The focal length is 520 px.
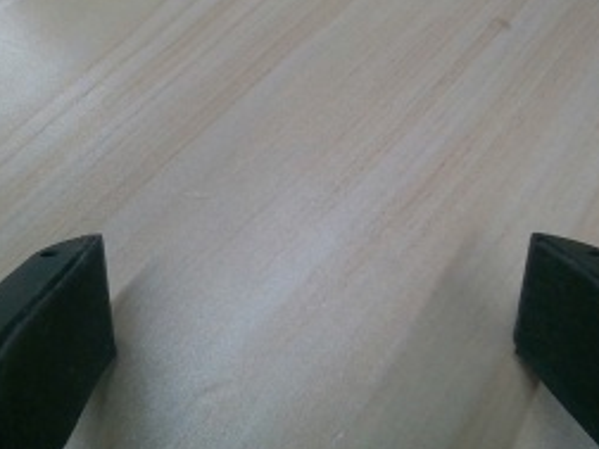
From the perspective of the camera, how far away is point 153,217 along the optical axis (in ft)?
0.38

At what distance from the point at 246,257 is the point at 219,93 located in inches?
1.87

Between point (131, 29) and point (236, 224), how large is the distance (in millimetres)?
70

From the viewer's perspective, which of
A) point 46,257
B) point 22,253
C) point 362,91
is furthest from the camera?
point 362,91

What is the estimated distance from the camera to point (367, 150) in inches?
5.03

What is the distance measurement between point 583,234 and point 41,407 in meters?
0.11

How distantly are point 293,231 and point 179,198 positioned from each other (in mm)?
28

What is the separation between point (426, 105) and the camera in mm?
136

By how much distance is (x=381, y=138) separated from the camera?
0.13m

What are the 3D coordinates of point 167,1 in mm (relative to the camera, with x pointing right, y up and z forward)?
(-39, 66, 150)

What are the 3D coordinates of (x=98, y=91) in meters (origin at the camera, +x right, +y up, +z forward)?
(-0.053, 0.035, 0.132)

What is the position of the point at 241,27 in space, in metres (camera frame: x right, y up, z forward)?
(-0.017, 0.056, 0.146)

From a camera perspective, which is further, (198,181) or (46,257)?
(198,181)

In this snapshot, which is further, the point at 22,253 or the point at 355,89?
the point at 355,89

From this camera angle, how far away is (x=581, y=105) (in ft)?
0.46

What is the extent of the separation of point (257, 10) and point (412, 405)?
0.375 ft

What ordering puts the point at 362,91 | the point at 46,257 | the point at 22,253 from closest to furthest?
the point at 46,257, the point at 22,253, the point at 362,91

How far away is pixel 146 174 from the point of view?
4.74 inches

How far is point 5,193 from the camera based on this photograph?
0.12 m

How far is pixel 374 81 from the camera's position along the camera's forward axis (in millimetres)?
139

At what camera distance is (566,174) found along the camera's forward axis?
128mm

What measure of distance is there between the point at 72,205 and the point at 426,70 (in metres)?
0.10

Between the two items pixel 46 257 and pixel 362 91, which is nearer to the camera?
pixel 46 257
